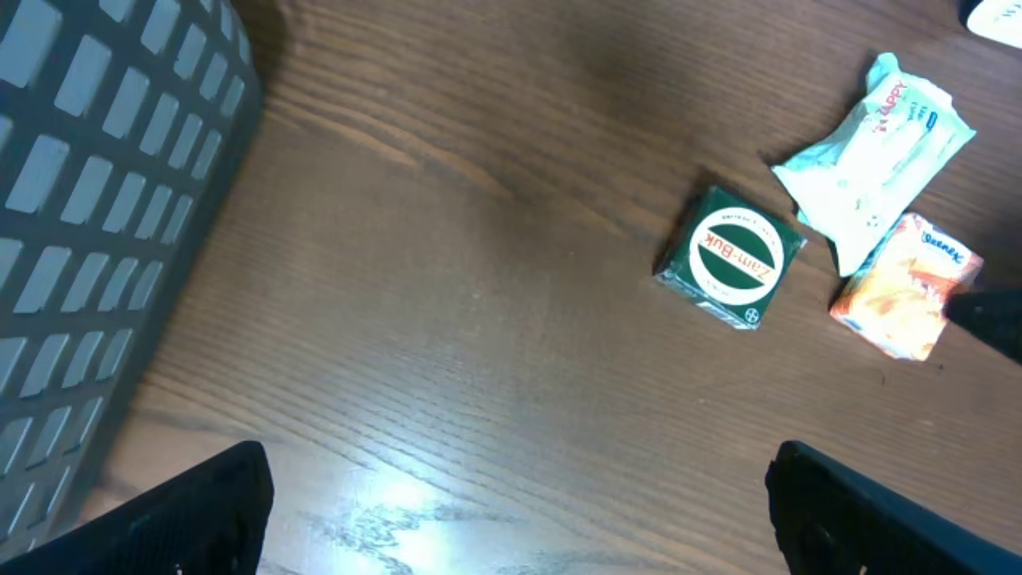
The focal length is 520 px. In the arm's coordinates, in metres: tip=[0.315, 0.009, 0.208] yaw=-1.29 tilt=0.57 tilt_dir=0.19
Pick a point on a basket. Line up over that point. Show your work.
Basket: pixel (96, 190)
Going straight down, the gripper lands at: (490, 383)
Gap right in the image ≈ -0.153 m
Gap up in the image ≈ 0.080 m
Image right, in the arm's axes = (cos(yaw), sin(yaw)) = (cos(-1.29), sin(-1.29)) = (0.277, -0.961)
Image up, in the arm's axes = (-sin(yaw), cos(yaw)) = (0.961, 0.277)
Move = gap right × image right + gap up × image up = -0.153 × (0.277, -0.961) + 0.080 × (0.961, 0.277) = (0.034, 0.169) m
Target = tip + move = (0.315, 0.009) + (0.034, 0.169) = (0.349, 0.178) m
Length of the move = √(0.034² + 0.169²) = 0.172 m
Already lined up (within 0.02 m)? 0.172 ≥ 0.02, so no
